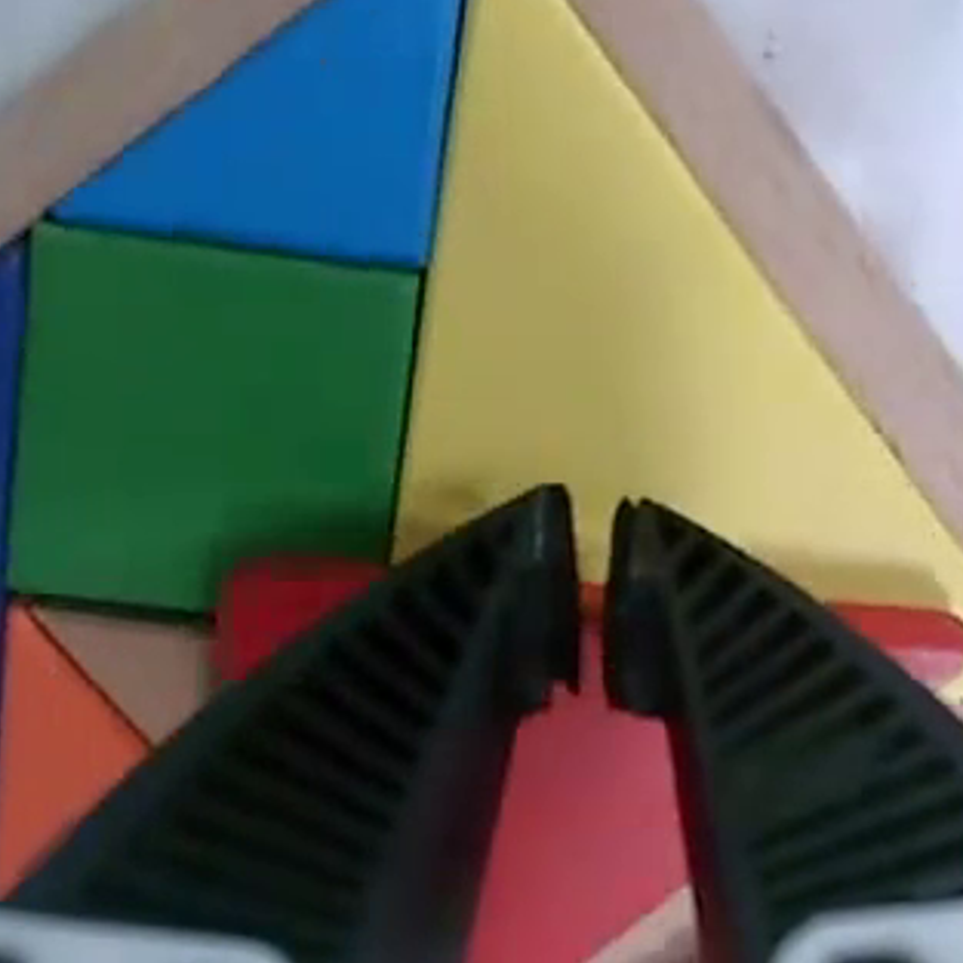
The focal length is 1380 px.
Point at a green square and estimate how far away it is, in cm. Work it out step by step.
Pixel: (216, 395)
Edge pixels: (22, 407), (399, 448)
Size in the image = sqrt((399 - 22)**2 + (448 - 407)**2) = 379 px
Actual size ~ 3.4 cm
Distance = focal length * actual size / size in the image = 1380 * 3.4 / 379 = 12.4 cm
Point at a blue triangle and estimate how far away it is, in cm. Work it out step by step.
Pixel: (312, 152)
Edge pixels: (256, 47), (424, 259)
Size in the image = sqrt((424 - 256)**2 + (259 - 47)**2) = 270 px
Actual size ~ 2.4 cm
Distance = focal length * actual size / size in the image = 1380 * 2.4 / 270 = 12.3 cm
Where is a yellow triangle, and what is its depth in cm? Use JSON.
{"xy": [610, 352], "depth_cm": 13.0}
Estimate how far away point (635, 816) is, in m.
0.14
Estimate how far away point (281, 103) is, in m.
0.12
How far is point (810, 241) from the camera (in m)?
0.13
